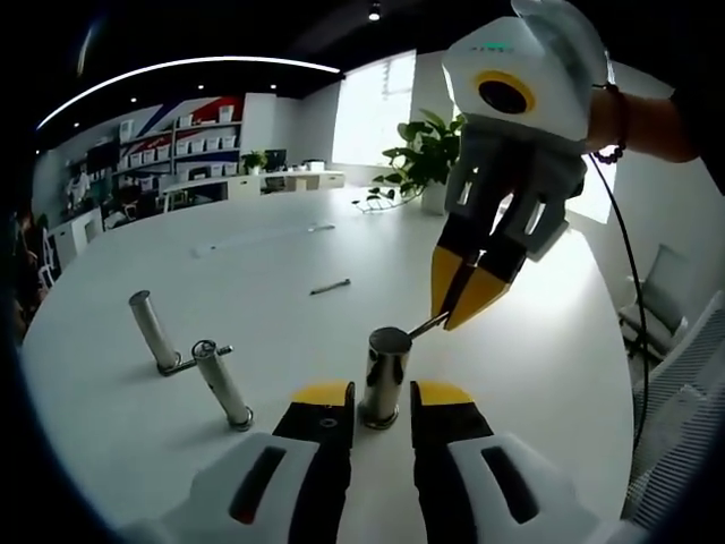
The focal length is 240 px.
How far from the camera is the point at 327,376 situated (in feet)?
0.514

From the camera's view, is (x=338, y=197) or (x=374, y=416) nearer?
(x=374, y=416)

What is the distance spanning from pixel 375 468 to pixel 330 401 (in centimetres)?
6.1

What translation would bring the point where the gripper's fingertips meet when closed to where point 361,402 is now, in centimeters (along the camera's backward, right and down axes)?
(-2.4, -1.3, 2.3)

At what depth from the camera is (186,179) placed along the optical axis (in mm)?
3256

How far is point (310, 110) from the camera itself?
4224 millimetres

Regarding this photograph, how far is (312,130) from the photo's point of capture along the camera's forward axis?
433.8 centimetres

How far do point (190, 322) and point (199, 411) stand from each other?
108 millimetres

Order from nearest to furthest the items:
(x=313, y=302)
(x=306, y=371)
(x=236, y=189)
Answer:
(x=306, y=371)
(x=313, y=302)
(x=236, y=189)

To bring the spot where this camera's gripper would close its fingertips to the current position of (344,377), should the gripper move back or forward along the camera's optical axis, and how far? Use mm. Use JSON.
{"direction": "forward", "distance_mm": 43}

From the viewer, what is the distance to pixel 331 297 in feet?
0.829

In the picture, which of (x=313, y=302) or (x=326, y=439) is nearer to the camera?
(x=326, y=439)

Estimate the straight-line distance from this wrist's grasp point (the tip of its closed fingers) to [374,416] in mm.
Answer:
24

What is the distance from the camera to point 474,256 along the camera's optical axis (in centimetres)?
13.1

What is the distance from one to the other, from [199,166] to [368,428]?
528.4cm

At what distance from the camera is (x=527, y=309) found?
262 mm

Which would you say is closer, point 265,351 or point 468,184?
point 468,184

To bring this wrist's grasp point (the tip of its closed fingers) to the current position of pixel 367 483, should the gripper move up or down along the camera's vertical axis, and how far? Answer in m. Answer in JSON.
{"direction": "down", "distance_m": 0.049}

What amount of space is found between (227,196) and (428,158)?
8.291 feet

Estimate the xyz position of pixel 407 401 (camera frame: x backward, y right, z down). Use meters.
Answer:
(-0.144, 0.020, 0.083)

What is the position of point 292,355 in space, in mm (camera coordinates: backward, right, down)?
(-171, -65, 61)

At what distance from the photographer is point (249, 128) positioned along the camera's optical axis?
387.4cm

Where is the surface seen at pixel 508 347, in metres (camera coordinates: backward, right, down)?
(-0.198, 0.125, 0.068)

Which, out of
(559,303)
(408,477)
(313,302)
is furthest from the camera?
(559,303)

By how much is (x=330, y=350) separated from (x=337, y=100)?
4923 millimetres

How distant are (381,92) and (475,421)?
13.511 feet

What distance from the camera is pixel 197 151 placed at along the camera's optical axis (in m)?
3.218
